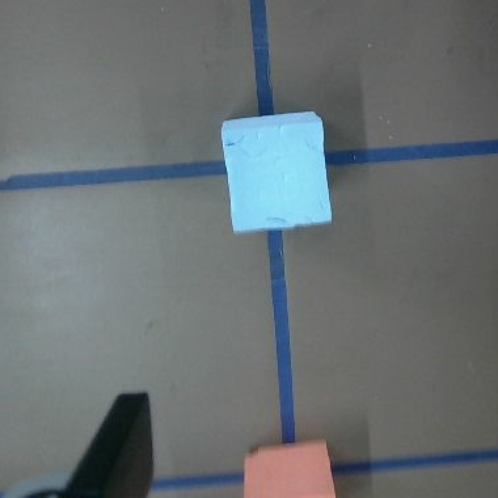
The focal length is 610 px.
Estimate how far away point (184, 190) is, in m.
0.42
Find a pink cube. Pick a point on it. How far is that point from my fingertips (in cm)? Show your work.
Where the fingertips would meet: at (331, 402), depth ≈ 16.0 cm
Pink cube: at (294, 471), depth ≈ 43.1 cm
Forward = object depth - fingertip depth = 43.1 - 16.0 = 27.1 cm
Right of the fingertips ≈ -0.7 cm
Down from the fingertips ≈ 14.6 cm
Total distance = sqrt(forward^2 + right^2 + down^2) = sqrt(27.1^2 + (-0.7)^2 + 14.6^2) = 30.8 cm
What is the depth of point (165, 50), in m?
0.40
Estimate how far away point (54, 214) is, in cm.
41.5
